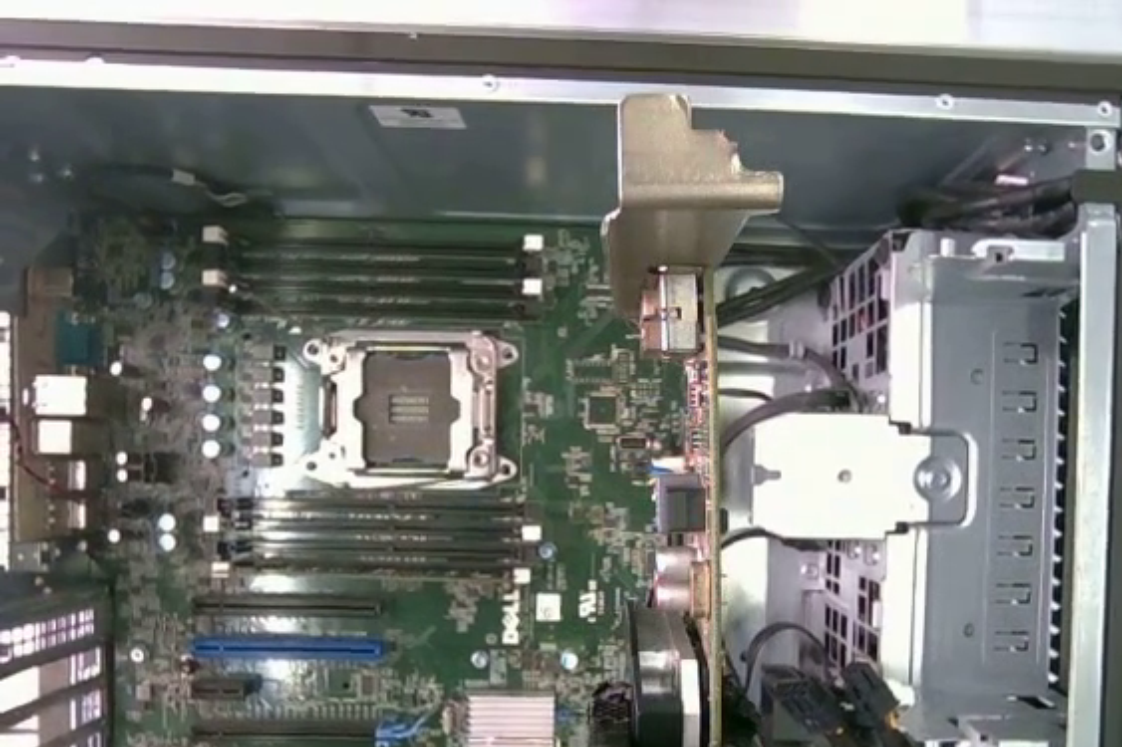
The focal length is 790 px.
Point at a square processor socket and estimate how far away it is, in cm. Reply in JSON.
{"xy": [409, 397], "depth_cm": 37.6}
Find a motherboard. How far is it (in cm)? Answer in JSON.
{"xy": [379, 443], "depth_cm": 37.6}
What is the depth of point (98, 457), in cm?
36.7
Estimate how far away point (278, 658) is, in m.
0.377
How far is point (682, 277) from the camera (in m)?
0.143
